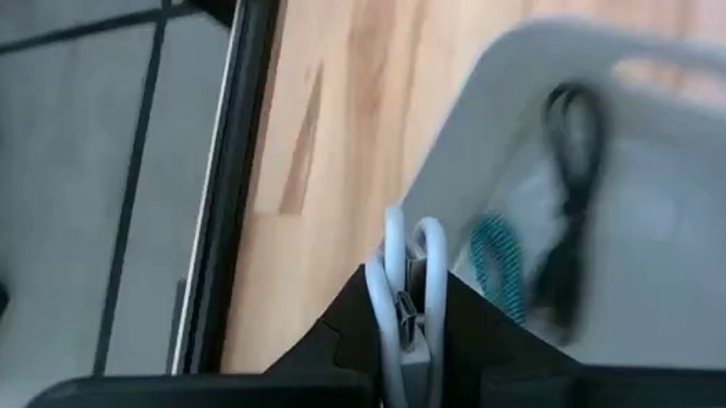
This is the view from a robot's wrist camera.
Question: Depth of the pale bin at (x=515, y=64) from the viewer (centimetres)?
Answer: Approximately 18.2 centimetres.

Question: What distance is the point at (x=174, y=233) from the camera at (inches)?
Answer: Approximately 60.1 inches.

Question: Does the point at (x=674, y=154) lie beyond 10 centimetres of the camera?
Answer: Yes.

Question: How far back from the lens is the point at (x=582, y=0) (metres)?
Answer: Approximately 0.225 metres.

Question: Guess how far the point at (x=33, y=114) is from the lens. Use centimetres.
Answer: Approximately 211.5 centimetres.

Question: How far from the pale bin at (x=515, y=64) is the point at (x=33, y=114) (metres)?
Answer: Approximately 2.574 metres.

